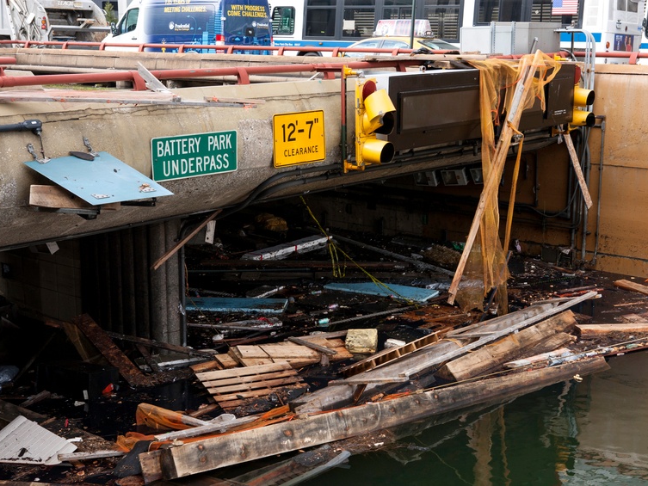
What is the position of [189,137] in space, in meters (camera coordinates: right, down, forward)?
(-1.44, -1.14, 9.13)

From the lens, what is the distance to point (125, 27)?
27217mm

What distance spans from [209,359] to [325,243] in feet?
22.8

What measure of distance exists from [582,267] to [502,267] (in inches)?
152

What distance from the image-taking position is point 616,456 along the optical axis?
9.12m

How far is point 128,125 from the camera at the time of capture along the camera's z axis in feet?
28.3

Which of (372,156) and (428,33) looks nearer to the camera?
(372,156)

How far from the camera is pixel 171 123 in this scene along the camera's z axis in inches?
354

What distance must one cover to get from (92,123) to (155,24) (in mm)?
15645

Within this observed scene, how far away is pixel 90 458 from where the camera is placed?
8487 mm

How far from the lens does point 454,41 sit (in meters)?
25.6

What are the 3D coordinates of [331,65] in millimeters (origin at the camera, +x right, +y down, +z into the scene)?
(99, -2270, 10859)

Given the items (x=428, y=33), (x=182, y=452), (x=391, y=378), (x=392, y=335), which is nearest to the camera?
(x=182, y=452)

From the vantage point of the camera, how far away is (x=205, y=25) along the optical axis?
21.8 metres

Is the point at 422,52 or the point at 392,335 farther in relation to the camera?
the point at 422,52

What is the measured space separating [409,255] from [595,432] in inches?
294

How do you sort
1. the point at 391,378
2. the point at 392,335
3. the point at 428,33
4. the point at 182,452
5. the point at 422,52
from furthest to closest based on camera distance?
the point at 428,33 > the point at 422,52 > the point at 392,335 > the point at 391,378 > the point at 182,452

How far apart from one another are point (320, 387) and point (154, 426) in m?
2.13

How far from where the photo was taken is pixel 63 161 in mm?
7972

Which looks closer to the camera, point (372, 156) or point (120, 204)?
point (120, 204)

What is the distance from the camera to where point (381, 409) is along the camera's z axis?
9357 millimetres

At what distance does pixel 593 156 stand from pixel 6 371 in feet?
34.1

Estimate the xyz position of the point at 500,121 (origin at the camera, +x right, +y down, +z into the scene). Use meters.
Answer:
(2.59, -1.78, 12.43)
